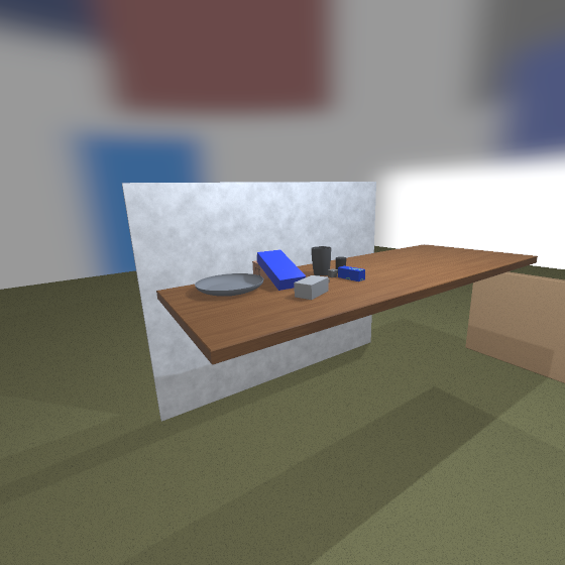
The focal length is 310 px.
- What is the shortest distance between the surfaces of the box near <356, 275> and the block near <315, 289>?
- Around 14 centimetres
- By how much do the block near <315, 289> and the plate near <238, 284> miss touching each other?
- Around 12 centimetres
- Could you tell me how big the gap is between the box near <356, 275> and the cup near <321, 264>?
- Around 4 centimetres
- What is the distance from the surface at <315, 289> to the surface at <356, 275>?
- Around 22 centimetres
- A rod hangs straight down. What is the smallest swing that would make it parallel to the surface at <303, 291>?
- Around 0°
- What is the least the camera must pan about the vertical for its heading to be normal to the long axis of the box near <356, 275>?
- Around 51°
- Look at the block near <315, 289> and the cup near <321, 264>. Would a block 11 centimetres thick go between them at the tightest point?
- Yes
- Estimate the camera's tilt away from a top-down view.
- Around 75°
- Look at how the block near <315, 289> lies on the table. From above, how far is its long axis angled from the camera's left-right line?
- Around 54°
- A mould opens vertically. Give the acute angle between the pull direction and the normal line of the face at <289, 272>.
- Around 19°
